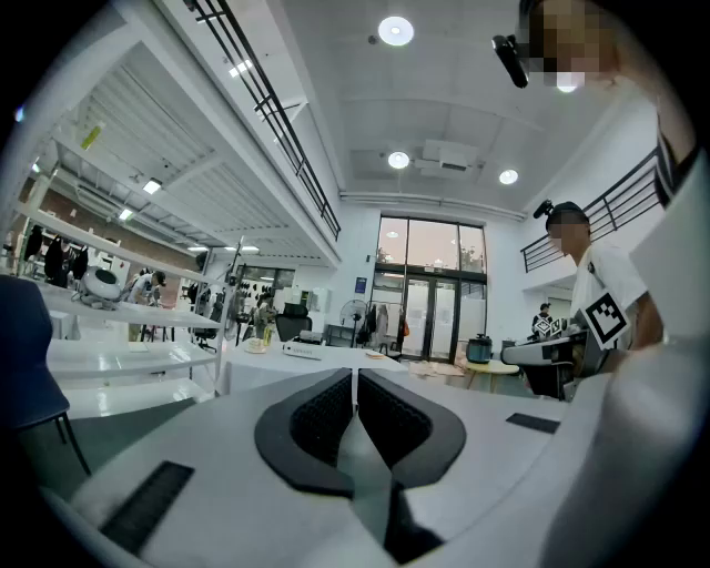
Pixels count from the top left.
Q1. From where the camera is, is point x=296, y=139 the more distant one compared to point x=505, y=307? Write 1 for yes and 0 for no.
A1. 0

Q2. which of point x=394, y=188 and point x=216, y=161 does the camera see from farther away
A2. point x=394, y=188

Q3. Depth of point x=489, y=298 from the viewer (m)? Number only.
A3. 4.1

